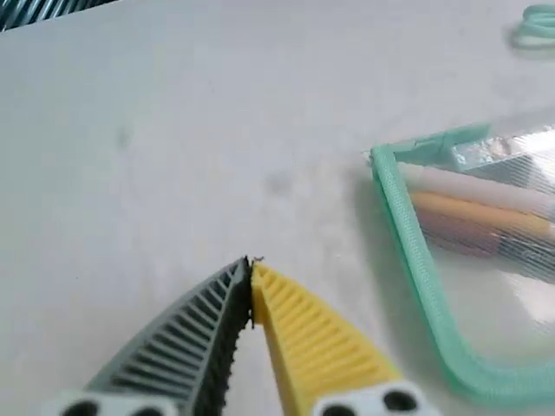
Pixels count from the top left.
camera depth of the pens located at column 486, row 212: 19.4 cm
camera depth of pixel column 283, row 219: 22.6 cm
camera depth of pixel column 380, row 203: 21.7 cm
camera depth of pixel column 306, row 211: 22.6 cm
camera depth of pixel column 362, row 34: 29.9 cm
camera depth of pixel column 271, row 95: 28.7 cm
